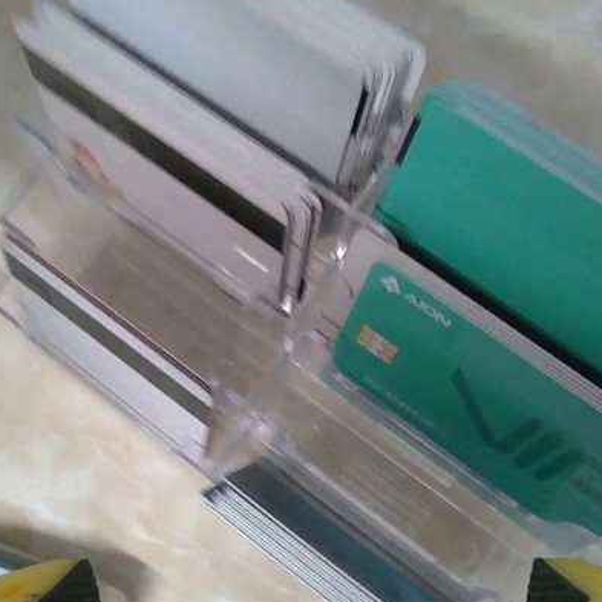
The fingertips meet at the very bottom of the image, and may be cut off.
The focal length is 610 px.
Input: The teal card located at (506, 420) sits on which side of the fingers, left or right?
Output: right
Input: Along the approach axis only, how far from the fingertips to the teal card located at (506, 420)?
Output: 0.055 metres
